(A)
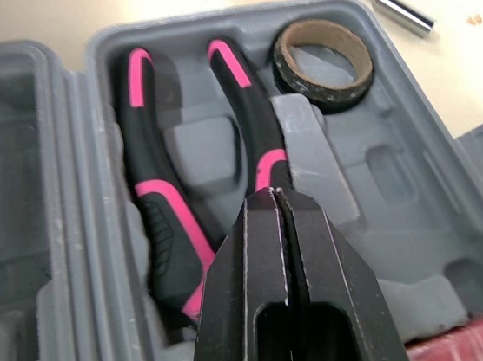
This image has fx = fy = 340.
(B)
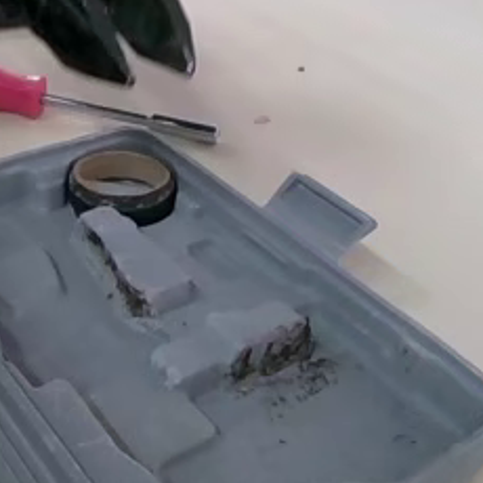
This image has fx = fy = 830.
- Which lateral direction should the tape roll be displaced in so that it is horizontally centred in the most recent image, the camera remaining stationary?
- Right
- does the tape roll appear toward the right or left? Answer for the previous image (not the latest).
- Right
